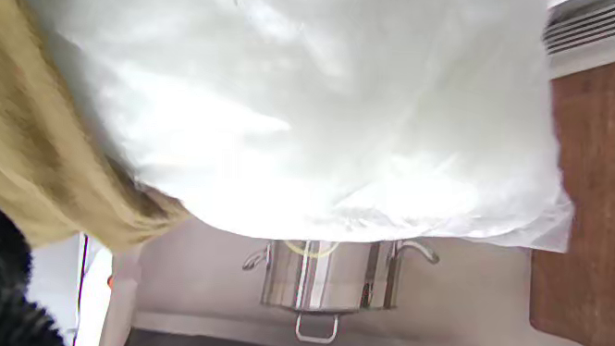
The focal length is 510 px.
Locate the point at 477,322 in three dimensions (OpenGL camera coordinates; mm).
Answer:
(162, -142, -464)

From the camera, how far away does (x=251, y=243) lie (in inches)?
31.84

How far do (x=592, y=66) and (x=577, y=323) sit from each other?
9.04 inches

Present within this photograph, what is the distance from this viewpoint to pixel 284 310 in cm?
69.9

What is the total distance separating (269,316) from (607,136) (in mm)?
490

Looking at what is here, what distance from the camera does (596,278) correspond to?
399 mm

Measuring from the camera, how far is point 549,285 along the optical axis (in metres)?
0.42

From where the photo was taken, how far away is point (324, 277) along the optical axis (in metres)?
0.66

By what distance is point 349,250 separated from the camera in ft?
2.08

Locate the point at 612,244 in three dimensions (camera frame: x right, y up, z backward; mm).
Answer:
(248, -58, -399)

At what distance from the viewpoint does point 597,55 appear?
18.14 inches

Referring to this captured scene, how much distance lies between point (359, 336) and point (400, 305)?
69 mm

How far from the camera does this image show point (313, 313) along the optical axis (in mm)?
646

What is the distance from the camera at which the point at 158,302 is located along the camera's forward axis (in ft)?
3.12

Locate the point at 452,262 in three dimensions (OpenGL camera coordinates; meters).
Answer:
(0.149, -0.092, -0.507)
